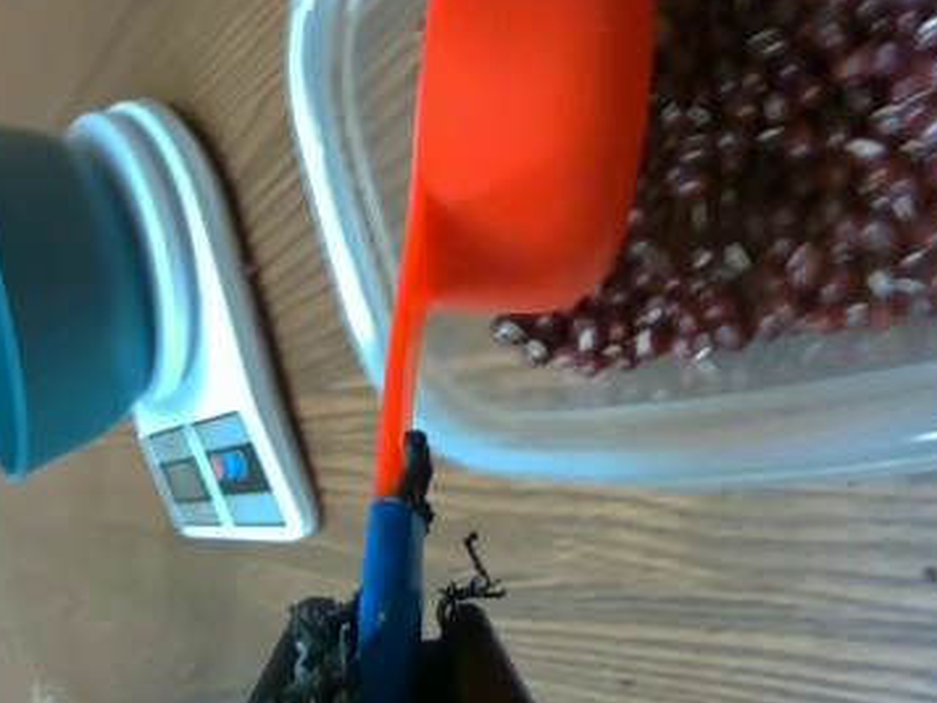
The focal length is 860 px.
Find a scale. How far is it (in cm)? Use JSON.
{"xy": [211, 417], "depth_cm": 39.9}
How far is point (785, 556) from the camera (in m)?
0.198
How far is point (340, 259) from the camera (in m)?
0.184
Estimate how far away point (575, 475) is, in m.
0.147
